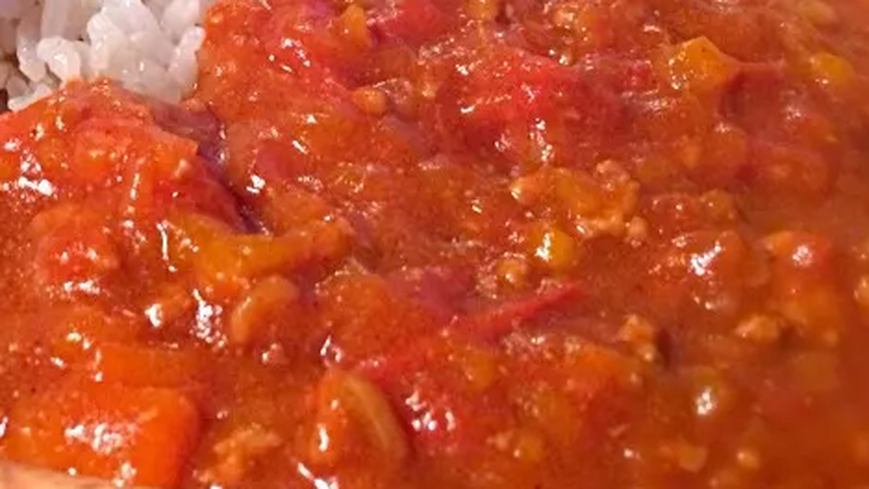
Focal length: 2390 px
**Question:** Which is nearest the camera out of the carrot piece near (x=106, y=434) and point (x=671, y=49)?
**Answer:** carrot piece near (x=106, y=434)

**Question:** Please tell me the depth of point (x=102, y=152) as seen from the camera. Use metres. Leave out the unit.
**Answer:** 0.261

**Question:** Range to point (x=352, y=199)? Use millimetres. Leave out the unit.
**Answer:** 263

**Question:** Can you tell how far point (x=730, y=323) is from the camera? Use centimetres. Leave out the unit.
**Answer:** 25.5

